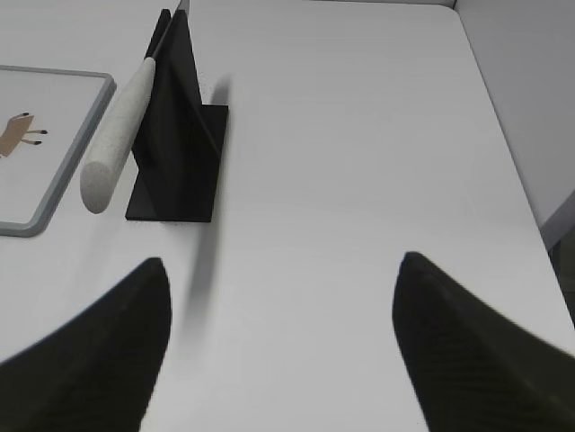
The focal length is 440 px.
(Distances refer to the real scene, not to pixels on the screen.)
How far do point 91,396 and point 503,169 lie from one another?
1.557 feet

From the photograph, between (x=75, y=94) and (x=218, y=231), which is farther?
(x=75, y=94)

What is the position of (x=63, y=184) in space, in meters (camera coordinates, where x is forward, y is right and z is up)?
(0.438, -0.222, 0.014)

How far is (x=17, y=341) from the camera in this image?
348 millimetres

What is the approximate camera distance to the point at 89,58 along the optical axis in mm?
551

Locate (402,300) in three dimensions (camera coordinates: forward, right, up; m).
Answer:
(0.115, 0.029, -0.026)

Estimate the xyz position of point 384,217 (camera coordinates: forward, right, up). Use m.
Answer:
(0.428, 0.093, -0.018)

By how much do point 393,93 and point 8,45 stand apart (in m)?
0.48

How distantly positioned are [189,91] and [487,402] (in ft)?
1.24

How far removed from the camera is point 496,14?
544 mm

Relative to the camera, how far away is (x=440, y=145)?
486 millimetres

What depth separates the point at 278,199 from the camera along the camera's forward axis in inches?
17.17

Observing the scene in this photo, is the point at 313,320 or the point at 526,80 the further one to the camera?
the point at 526,80

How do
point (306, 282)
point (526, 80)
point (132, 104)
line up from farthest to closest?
point (526, 80) > point (306, 282) > point (132, 104)

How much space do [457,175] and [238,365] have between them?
290 millimetres

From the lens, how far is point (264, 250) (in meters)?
0.40

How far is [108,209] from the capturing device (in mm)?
424

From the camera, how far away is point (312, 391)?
0.33 meters

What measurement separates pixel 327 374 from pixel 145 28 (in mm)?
492

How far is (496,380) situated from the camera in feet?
0.24

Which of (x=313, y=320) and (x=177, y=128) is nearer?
(x=313, y=320)

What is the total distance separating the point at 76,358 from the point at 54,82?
529 mm

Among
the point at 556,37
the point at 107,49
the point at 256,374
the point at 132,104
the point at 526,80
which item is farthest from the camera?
the point at 107,49
